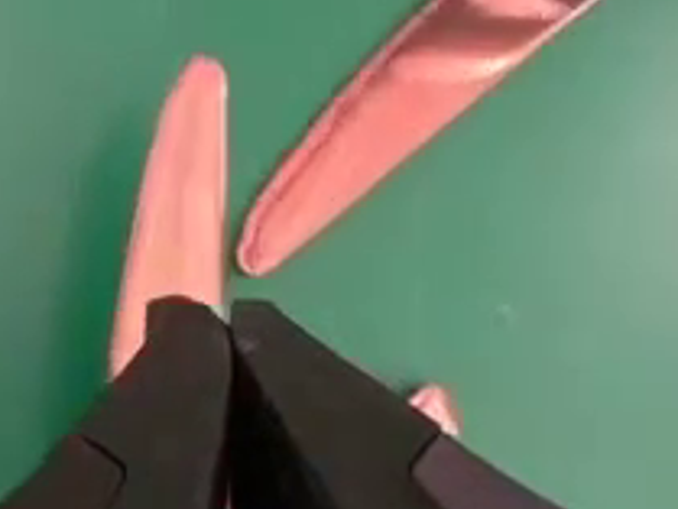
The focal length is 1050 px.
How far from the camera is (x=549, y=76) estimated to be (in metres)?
0.214

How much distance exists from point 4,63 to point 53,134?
0.014 metres

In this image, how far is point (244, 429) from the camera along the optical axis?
92 millimetres

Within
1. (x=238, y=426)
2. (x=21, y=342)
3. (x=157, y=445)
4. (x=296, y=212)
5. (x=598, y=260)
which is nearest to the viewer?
(x=157, y=445)

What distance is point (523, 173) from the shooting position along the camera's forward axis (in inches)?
8.18

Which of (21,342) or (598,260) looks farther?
(598,260)

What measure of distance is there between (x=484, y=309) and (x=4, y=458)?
91 mm

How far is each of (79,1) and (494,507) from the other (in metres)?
0.123

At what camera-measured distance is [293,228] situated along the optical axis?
0.180 metres

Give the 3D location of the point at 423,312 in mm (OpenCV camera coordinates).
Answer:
(14, 10, 192)

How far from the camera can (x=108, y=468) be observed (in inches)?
2.67

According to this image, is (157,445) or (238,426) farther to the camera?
(238,426)

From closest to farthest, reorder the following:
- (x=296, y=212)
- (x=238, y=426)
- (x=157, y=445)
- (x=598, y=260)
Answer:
(x=157, y=445) → (x=238, y=426) → (x=296, y=212) → (x=598, y=260)

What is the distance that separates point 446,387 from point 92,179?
0.072 meters

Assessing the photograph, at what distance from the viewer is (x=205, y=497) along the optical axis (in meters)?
0.066

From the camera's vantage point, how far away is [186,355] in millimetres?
89

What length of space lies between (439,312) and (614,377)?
40 millimetres

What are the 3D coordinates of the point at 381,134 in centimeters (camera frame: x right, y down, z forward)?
(0.7, -2.2, 19.2)

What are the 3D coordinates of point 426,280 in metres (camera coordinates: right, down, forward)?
(0.014, 0.004, 0.193)

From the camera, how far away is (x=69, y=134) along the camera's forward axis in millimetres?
161

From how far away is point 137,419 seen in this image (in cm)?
7.6

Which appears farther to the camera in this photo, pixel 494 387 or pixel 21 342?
pixel 494 387
